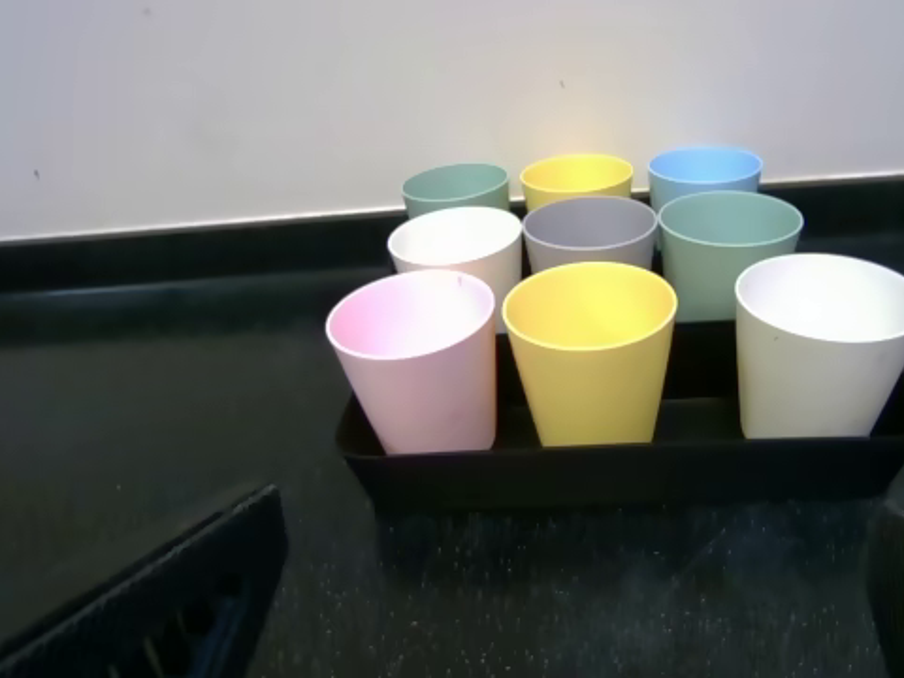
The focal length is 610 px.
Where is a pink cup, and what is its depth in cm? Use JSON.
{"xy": [411, 336], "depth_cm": 33.5}
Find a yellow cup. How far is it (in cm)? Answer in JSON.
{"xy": [586, 311], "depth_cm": 33.8}
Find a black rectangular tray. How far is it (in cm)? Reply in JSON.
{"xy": [699, 468], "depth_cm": 28.6}
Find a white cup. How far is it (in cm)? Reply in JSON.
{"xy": [829, 311], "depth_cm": 32.1}
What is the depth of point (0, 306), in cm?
54.8
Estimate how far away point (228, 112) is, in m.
0.532
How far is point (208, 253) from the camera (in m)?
0.564
